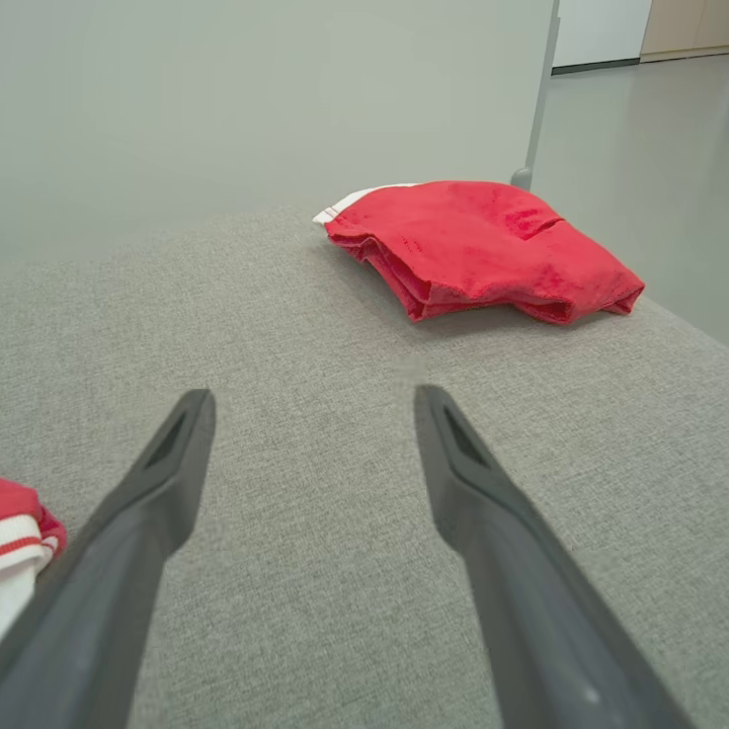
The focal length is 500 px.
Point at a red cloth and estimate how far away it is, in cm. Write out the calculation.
Location: (470, 246)
Opposite edges: (344, 248), (612, 255)
Size in the image = sqrt((612 - 344)^2 + (255 - 248)^2) = 268 px
Actual size ≈ 16.1 cm
Depth = focal length * actual size / size in the image = 500 * 16.1 / 268 = 30.0 cm
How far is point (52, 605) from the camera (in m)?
0.061
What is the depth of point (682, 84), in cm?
319.9
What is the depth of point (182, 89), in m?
0.665
